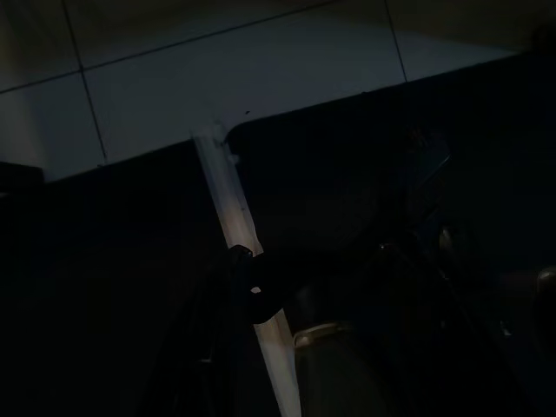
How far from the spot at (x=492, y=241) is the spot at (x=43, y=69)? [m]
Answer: 0.926 metres
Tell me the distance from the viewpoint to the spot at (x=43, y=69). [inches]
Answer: 26.7 inches
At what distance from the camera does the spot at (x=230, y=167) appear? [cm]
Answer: 67.3 centimetres
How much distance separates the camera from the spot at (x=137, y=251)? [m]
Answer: 0.674 metres
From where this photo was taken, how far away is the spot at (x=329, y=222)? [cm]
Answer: 67.5 centimetres
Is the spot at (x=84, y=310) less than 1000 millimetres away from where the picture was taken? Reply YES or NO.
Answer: YES
